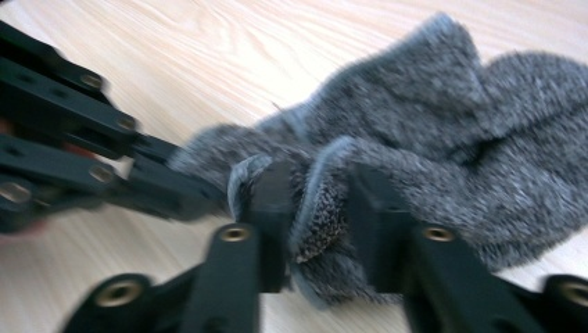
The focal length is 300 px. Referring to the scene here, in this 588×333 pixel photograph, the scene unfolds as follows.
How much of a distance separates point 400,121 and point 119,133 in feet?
0.369

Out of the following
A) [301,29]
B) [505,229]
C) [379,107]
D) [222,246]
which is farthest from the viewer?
[301,29]

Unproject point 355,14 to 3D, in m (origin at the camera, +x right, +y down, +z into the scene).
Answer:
(0.051, -0.124, 0.245)

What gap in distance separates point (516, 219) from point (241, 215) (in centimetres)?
8.7

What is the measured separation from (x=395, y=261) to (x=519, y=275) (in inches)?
3.85

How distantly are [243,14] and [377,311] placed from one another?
243mm

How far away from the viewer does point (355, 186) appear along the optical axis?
3.52 inches

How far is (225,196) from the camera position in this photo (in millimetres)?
110

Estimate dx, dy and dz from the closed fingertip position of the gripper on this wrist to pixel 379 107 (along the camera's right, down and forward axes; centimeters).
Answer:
(2.6, -3.0, 1.0)

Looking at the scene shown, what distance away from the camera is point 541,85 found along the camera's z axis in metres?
0.097

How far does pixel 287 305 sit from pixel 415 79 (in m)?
0.115

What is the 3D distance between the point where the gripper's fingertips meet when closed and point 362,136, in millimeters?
32

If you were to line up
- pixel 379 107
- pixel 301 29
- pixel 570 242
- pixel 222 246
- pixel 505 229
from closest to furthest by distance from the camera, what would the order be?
1. pixel 222 246
2. pixel 505 229
3. pixel 379 107
4. pixel 570 242
5. pixel 301 29

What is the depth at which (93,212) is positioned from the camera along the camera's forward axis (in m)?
0.178

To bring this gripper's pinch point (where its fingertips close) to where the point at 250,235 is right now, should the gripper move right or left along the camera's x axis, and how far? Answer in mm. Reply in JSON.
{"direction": "left", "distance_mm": 19}

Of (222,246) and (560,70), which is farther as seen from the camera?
(560,70)

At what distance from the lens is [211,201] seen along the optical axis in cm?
11.0

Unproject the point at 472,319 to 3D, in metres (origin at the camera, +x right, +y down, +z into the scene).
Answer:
(0.027, 0.024, 0.046)

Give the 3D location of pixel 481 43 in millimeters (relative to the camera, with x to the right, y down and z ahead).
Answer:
(138, -90, 220)

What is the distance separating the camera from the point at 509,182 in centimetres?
9.6

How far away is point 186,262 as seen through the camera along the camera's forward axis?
15.9 cm

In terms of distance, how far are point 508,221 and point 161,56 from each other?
24.9 centimetres

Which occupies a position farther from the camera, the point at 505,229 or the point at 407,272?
the point at 505,229

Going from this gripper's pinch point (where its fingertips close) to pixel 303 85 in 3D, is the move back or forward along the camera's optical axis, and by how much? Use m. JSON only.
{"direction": "forward", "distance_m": 0.100}

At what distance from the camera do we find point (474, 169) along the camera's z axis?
0.353 ft

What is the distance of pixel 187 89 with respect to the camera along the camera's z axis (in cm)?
21.9

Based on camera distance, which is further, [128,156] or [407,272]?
[128,156]
